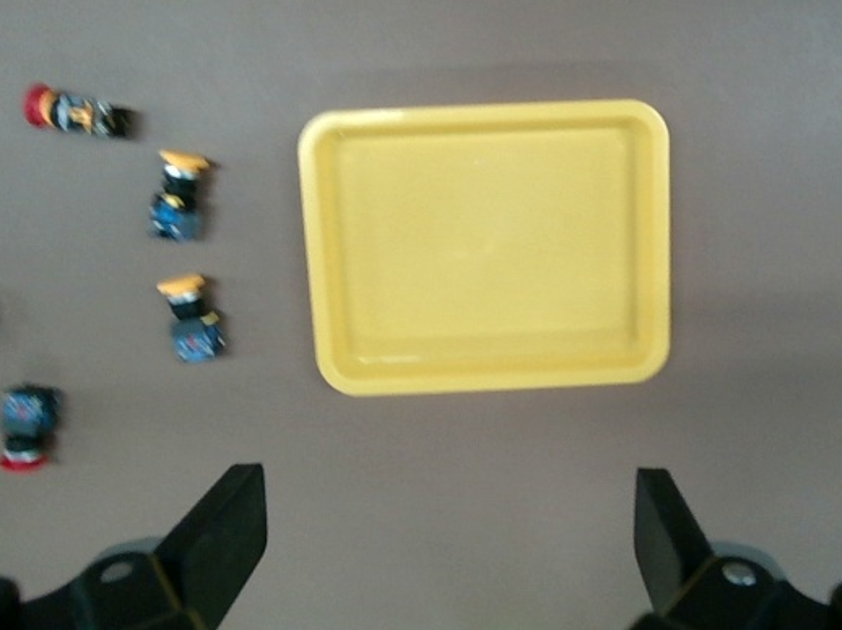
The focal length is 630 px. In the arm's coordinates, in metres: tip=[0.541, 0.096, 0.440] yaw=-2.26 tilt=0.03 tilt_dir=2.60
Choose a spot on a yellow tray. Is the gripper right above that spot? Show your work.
Yellow tray: at (486, 242)
Going straight down, the gripper lands at: (482, 249)
Gap right in the image ≈ 0.004 m
Gap up in the image ≈ 0.006 m
Image right, in the arm's axes = (cos(yaw), sin(yaw)) = (cos(-2.26), sin(-2.26)) = (-0.636, -0.772)
Image up, in the arm's axes = (-sin(yaw), cos(yaw)) = (0.772, -0.636)
Move = gap right × image right + gap up × image up = 0.004 × (-0.636, -0.772) + 0.006 × (0.772, -0.636) = (0.002, -0.007) m
New position = tip + move = (0.541, 0.096) + (0.002, -0.007) = (0.543, 0.089) m
Length of the move = √(0.002² + (-0.007)²) = 0.007 m
Lined up (within 0.02 m)? 0.007 < 0.02, so yes
